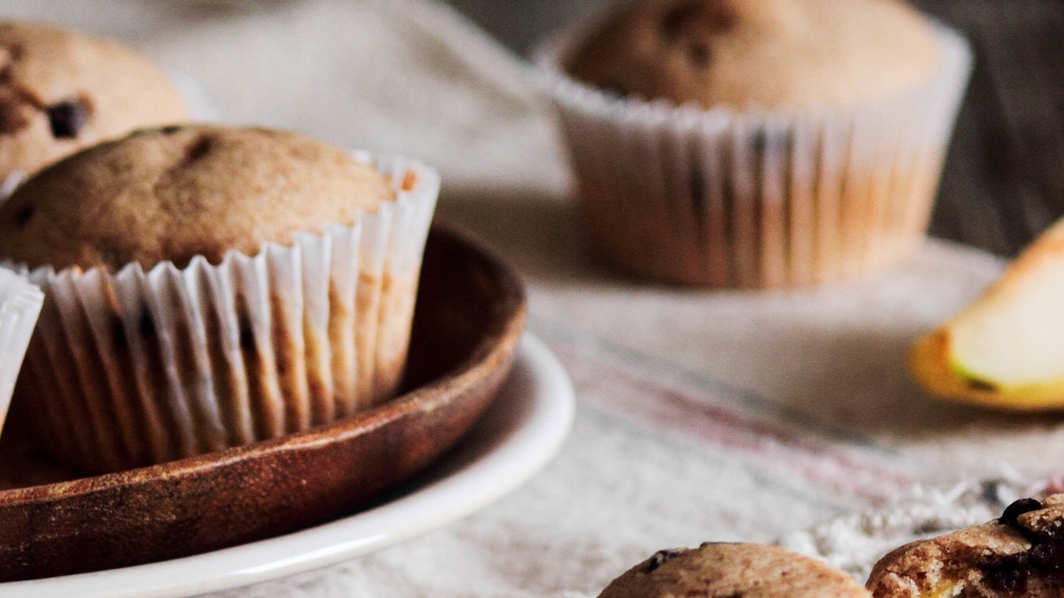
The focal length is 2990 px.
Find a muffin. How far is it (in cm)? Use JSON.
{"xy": [756, 127], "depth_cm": 49.8}
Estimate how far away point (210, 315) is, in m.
0.407
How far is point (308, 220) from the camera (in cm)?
40.9
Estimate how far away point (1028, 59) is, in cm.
61.7
